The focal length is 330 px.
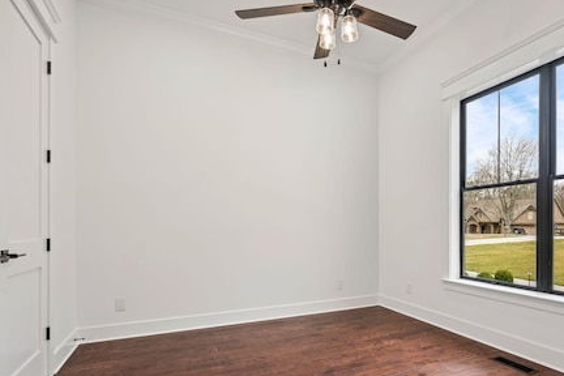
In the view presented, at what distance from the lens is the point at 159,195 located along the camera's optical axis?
147 inches

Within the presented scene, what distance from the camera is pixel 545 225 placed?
248cm

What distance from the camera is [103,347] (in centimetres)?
321

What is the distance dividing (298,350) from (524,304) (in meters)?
2.01

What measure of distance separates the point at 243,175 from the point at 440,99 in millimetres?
2402

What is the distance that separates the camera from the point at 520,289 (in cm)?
259

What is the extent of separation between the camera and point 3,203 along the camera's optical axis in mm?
2124

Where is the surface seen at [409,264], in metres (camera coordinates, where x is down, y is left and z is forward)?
(0.96, -1.61, 3.87)

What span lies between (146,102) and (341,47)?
2.41 m

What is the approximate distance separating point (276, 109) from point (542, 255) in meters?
3.24

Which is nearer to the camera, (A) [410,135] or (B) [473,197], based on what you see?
(B) [473,197]

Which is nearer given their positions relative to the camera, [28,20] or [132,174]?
[28,20]

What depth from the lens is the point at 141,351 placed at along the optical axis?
3.06m

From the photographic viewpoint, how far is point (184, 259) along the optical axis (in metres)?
3.72

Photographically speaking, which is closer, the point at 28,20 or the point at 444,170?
the point at 28,20

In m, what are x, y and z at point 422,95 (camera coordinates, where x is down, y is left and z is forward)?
(-1.09, -1.71, 3.86)

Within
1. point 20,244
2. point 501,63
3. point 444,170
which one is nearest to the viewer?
point 20,244

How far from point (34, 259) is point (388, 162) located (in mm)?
3763

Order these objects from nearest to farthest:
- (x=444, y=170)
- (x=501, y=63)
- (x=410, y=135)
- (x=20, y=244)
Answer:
(x=20, y=244)
(x=501, y=63)
(x=444, y=170)
(x=410, y=135)

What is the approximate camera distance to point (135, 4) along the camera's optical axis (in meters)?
3.80

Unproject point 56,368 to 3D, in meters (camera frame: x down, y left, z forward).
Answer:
(1.42, 1.71, 2.75)

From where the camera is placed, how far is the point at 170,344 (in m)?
3.22

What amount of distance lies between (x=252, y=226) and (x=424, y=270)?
6.91 feet
